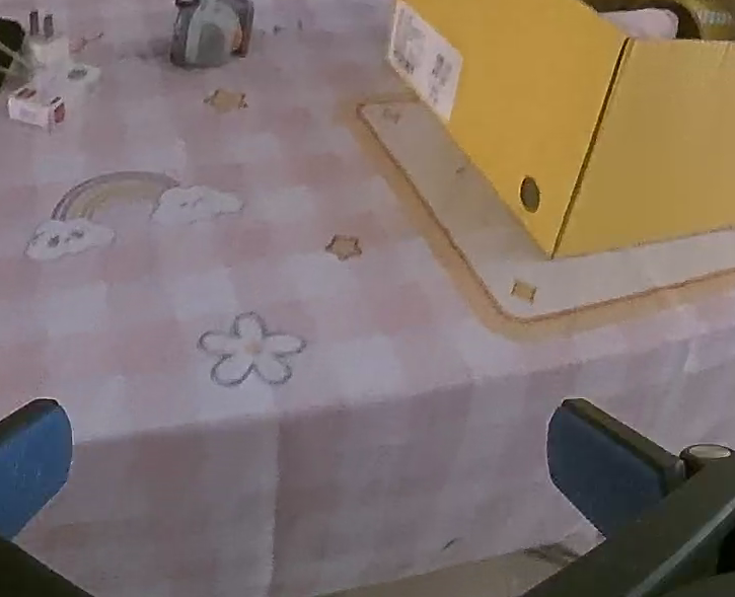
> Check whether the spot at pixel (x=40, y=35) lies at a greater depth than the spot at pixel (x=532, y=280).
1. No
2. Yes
2
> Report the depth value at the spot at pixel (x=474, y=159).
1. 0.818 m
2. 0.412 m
2
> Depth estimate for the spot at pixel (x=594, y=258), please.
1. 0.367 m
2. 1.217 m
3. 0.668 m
1
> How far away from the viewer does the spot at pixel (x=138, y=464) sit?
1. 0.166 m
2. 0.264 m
2
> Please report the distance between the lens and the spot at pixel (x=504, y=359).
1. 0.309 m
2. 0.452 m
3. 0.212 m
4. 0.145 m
1
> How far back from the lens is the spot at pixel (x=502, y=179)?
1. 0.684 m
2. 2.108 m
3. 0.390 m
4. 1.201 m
3
